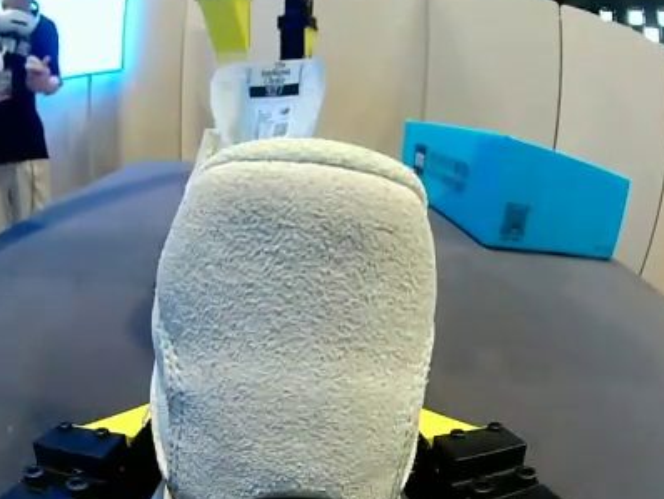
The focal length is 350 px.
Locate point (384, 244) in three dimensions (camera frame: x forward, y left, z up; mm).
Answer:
(70, -11, 1)

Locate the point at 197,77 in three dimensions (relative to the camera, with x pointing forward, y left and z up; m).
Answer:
(1.667, 0.699, 0.963)

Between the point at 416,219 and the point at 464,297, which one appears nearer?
the point at 416,219

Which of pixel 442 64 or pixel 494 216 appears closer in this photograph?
pixel 494 216

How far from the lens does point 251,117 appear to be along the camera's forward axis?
8.24 inches

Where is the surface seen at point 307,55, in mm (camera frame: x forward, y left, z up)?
(249, 14, 154)

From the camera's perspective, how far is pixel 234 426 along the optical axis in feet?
0.205

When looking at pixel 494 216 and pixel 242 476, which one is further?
pixel 494 216

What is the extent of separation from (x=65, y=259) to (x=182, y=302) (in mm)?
299

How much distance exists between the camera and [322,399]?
64mm

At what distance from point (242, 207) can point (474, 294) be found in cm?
27.2

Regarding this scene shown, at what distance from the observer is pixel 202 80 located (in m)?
1.667

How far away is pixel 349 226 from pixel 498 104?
6.683 ft

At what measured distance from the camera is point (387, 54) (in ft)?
5.261

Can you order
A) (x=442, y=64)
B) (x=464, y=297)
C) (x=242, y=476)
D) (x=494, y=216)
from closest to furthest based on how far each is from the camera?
(x=242, y=476)
(x=464, y=297)
(x=494, y=216)
(x=442, y=64)

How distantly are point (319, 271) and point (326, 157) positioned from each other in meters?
0.024

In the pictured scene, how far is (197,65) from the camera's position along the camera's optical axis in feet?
5.388

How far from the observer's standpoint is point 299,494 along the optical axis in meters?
0.058

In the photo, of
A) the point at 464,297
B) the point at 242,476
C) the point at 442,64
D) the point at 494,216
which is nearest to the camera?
the point at 242,476

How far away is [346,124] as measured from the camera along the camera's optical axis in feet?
5.459

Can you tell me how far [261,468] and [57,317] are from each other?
215mm

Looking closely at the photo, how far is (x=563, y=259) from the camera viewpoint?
422 millimetres

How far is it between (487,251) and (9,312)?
0.490m
